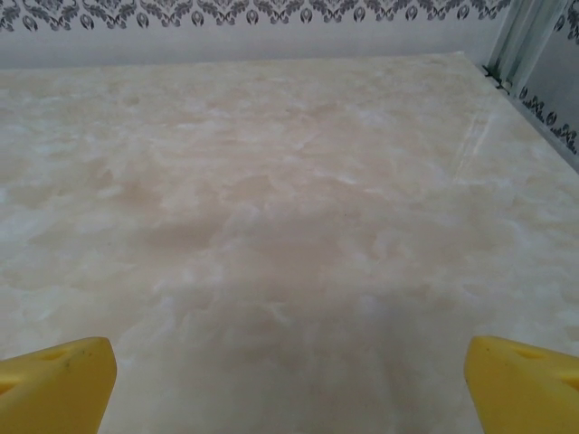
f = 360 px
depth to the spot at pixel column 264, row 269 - 0.214 m
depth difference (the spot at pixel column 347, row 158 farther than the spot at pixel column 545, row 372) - 0.217 m
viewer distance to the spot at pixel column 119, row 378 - 0.171 m
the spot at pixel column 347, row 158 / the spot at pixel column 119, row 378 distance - 0.215 m
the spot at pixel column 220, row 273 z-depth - 0.212 m
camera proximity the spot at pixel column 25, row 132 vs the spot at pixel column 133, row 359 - the spot at pixel column 133, row 359
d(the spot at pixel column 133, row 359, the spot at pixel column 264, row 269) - 0.084 m
